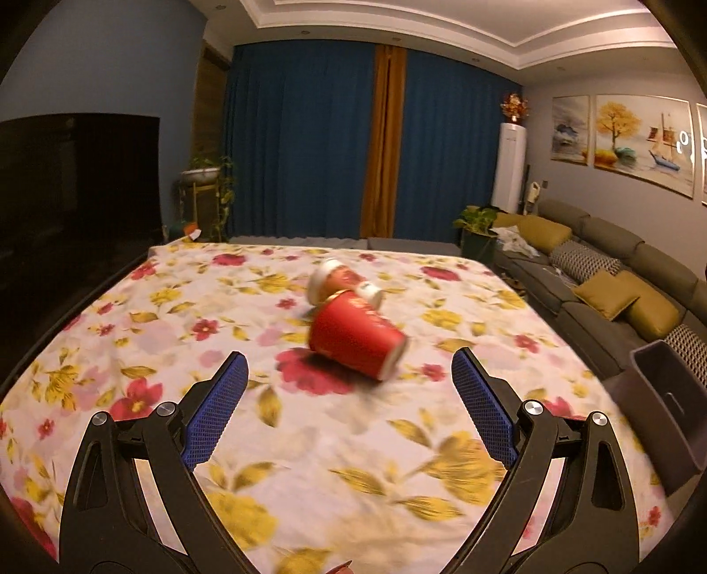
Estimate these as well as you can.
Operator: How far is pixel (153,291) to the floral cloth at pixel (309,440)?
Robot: 0.365 metres
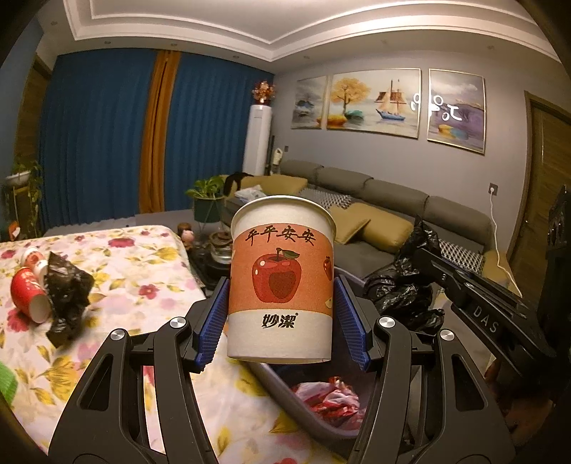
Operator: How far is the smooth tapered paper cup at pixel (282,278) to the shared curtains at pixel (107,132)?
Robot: 3.127 metres
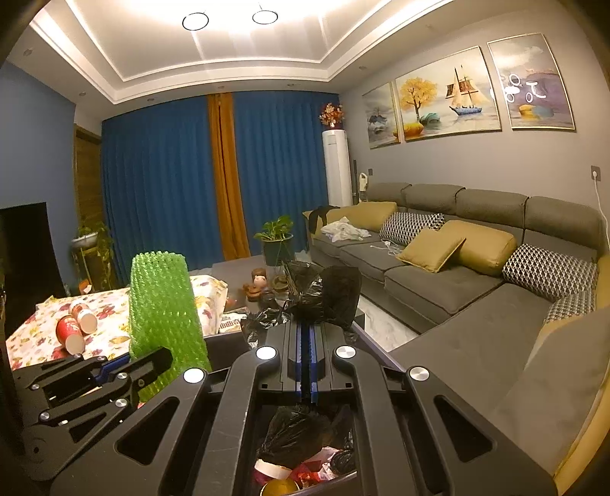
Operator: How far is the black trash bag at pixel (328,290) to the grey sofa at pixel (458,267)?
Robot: 1.552 metres
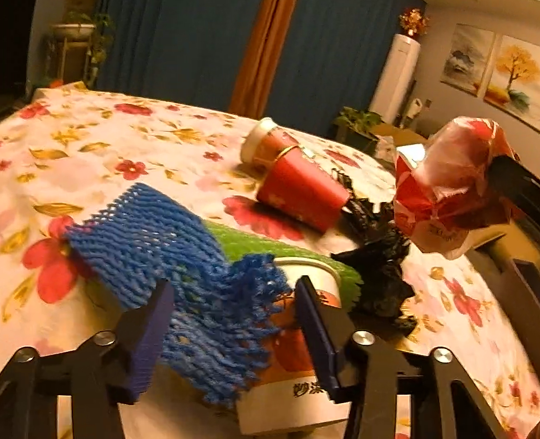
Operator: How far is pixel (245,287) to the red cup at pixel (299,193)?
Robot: 0.180 metres
